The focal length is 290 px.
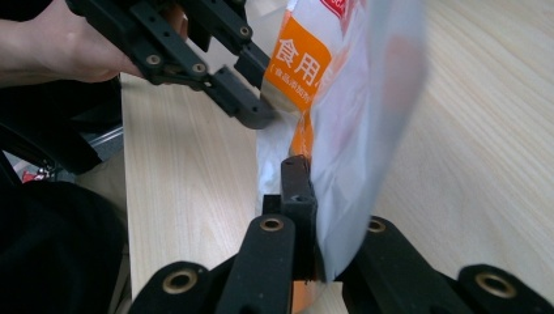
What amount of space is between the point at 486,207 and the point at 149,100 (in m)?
0.343

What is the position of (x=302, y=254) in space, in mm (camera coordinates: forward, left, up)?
(80, -7, -27)

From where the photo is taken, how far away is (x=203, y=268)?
5.9 centimetres

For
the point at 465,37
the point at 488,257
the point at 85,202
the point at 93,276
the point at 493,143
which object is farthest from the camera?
the point at 85,202

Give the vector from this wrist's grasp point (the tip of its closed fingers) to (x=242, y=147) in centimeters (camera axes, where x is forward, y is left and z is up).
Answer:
(15.4, 4.1, 1.6)

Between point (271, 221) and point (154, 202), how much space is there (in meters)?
0.219

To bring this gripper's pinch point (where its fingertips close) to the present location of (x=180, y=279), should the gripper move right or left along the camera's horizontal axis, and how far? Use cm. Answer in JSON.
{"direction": "left", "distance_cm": 2.8}

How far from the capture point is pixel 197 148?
0.918ft

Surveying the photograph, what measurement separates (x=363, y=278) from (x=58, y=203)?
400 mm

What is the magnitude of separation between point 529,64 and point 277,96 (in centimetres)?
22.7

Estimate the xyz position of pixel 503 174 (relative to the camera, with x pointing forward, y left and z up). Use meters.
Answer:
(0.195, -0.157, -0.012)

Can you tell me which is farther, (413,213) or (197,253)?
(197,253)

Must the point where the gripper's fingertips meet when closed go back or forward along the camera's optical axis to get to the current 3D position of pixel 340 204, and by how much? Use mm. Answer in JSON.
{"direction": "back", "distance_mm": 42}

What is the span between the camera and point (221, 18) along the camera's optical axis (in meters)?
0.168

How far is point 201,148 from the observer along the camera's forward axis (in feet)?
0.914

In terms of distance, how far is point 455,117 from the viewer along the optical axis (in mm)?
225

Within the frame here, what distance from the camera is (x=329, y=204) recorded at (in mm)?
74

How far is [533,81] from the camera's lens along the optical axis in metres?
0.223

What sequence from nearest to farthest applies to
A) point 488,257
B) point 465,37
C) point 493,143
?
point 488,257
point 493,143
point 465,37

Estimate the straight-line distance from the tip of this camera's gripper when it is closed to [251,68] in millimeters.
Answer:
89

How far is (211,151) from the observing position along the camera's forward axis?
274mm

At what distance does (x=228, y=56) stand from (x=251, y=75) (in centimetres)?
14.9

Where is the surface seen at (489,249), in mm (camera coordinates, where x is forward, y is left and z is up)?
(175, -132, -57)

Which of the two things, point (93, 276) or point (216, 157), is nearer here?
point (216, 157)

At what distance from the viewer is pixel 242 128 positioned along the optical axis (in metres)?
0.278

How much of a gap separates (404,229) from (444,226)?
2.5 cm

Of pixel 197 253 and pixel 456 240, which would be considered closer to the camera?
pixel 456 240
